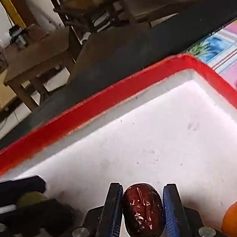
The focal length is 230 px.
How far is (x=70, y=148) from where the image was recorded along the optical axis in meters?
0.200

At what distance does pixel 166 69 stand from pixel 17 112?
160.5cm

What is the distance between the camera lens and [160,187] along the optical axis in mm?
152

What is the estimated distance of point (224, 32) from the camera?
0.242 m

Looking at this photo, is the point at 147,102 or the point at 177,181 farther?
the point at 147,102

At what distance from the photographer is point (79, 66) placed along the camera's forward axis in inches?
31.03

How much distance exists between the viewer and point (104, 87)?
0.790ft

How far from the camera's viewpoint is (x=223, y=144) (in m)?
0.156

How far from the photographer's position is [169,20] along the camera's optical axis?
0.937 feet

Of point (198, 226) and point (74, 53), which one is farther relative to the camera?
point (74, 53)

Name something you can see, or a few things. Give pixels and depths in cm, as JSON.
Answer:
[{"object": "dark red date", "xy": [143, 212], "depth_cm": 10.5}]

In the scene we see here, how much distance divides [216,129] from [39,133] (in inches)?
5.81

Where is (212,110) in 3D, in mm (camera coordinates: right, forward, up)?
(78, 178, 7)

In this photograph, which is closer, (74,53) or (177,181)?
(177,181)

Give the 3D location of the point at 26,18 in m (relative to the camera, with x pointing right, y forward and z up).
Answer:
(-0.762, 1.604, 0.819)

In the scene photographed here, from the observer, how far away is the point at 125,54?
0.266 metres

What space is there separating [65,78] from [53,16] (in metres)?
0.634

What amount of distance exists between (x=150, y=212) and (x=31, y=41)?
1.654 metres
